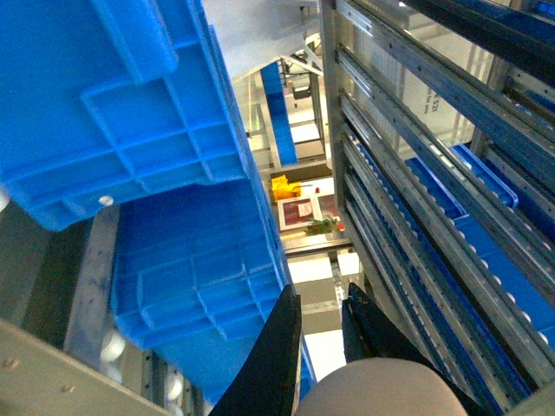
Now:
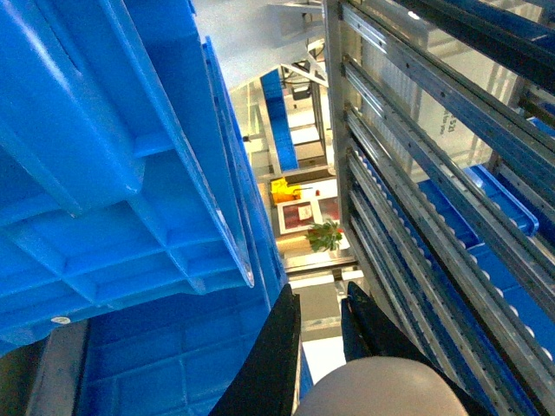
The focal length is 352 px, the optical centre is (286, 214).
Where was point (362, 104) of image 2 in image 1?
[355, 90]
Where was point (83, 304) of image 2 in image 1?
[125, 180]
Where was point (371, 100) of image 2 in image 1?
[361, 82]
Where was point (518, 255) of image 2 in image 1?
[483, 206]
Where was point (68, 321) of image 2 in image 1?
[111, 201]
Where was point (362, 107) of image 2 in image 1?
[355, 92]
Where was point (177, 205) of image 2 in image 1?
[196, 95]
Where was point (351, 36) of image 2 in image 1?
[344, 25]
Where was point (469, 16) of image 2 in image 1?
out of view
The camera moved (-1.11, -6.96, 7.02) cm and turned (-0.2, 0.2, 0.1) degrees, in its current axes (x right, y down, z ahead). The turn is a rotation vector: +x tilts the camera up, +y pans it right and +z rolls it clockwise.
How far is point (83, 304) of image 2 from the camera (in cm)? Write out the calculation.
In image 1: (125, 180)
Lens distortion: small
Without the rotation = (125, 180) rotated by (0.2, -0.2, -0.1) degrees = (123, 179)
Parallax in y = 179 - 304 = -125 px
Pixels from centre = 179 - 214 = -35 px
Depth = (focal length * move down - pixels from centre * move ahead) / parallax = (352 * (-6.96) - (-35) * 7.02) / (-125) = (-2449.92 - (-245.7)) / (-125) = -2204.22 / (-125) = 17.6 cm
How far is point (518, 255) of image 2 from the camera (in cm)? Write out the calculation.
In image 1: (483, 206)
Lens distortion: small
Without the rotation = (483, 206) rotated by (0.2, -0.2, -0.1) degrees = (481, 204)
Parallax in y = 204 - 255 = -51 px
Pixels from centre = 204 - 214 = -10 px
Depth = (focal length * move down - pixels from centre * move ahead) / parallax = (352 * (-6.96) - (-10) * 7.02) / (-51) = (-2449.92 - (-70.2)) / (-51) = -2379.72 / (-51) = 46.7 cm
